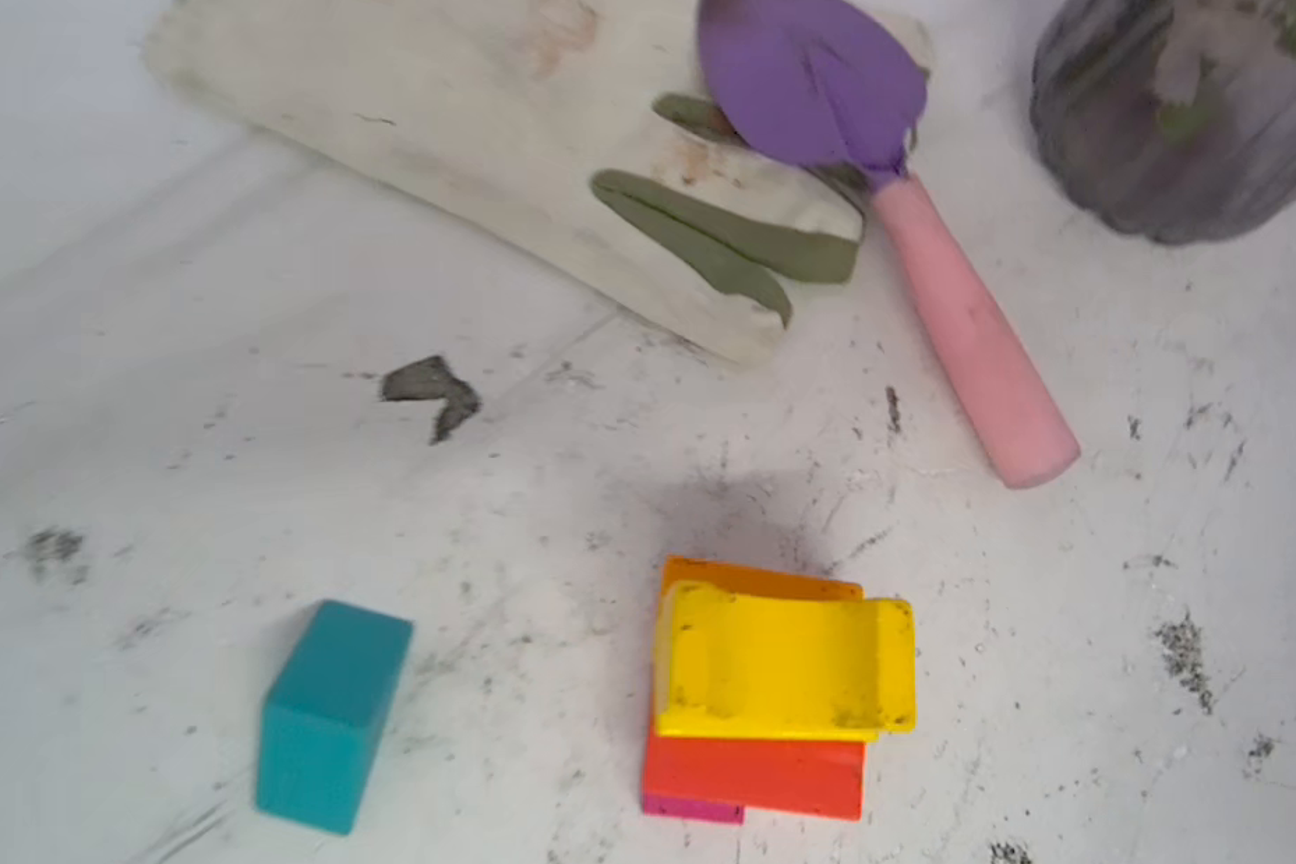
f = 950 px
Splitting the image with a vertical line between the purple trowel and the soiled cream gardening glove, is the soiled cream gardening glove in the left or right part?

left

Would the yellow block near (784,669) take up less of the picture if it were relocated to the soiled cream gardening glove's position?

yes

With image x growing to the right, if the target is the magenta block near (691,808) and the gripper is at the soiled cream gardening glove, is the error (target x minus gripper x) negative or positive?

positive

To swap the places of the purple trowel and the teal block near (331,715), which way in the image must the teal block near (331,715) move, right or left?

right

